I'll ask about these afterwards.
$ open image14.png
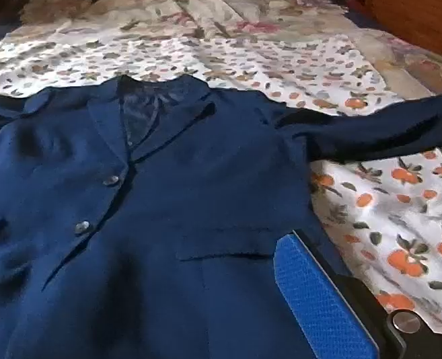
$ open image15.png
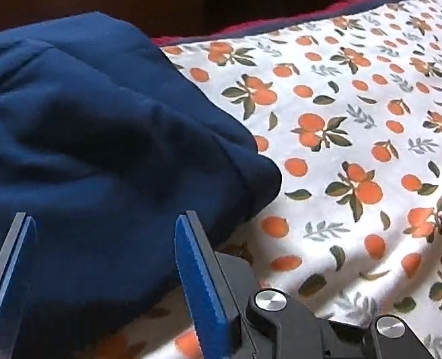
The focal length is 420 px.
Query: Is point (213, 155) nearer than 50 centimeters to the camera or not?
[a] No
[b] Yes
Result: b
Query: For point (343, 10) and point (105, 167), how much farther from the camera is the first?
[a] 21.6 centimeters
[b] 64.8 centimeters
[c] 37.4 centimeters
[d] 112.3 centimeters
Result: c
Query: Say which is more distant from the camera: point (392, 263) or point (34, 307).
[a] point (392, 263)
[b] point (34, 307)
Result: a
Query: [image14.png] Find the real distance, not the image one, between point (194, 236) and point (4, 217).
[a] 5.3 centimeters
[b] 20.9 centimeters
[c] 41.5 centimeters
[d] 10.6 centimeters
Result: b
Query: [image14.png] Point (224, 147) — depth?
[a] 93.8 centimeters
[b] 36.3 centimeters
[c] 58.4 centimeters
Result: c
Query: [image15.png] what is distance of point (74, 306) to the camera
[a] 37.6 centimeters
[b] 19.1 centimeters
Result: b
